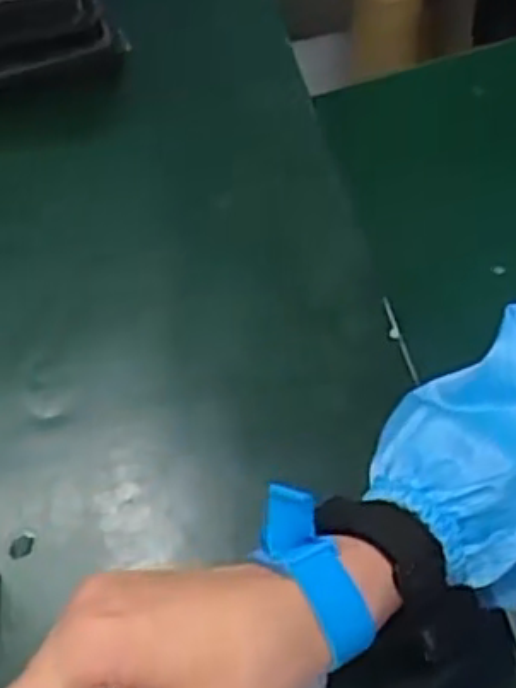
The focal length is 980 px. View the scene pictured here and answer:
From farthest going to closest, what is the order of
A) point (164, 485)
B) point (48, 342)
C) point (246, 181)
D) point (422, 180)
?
point (422, 180)
point (246, 181)
point (48, 342)
point (164, 485)

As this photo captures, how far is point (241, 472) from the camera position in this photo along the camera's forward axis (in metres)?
0.486

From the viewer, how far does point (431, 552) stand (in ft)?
1.294

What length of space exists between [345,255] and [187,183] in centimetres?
11.2

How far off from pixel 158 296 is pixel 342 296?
4.17 inches

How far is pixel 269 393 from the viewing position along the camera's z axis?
51.1cm

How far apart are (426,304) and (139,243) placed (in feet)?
1.171

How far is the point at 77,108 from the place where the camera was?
0.635 m

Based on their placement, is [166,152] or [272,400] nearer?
[272,400]

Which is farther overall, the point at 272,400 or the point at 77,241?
the point at 77,241

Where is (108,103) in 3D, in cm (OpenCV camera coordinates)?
(-9.9, -16.0, 63.8)

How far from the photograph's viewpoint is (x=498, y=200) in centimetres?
91.8

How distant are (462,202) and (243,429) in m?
0.495

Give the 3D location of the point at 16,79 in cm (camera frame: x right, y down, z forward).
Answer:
(-16.0, -17.5, 63.5)

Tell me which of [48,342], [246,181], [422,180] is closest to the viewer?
[48,342]

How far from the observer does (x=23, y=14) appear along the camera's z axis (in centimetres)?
60.7

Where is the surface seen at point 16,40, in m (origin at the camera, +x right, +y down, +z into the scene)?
(-0.156, -0.196, 0.618)

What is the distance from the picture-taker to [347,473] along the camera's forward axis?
0.475 m

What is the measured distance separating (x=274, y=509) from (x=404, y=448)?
7.5cm

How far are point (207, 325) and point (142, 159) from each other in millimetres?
135

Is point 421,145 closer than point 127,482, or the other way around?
point 127,482

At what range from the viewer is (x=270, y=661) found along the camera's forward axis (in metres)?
0.352

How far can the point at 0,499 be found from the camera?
48.5 cm
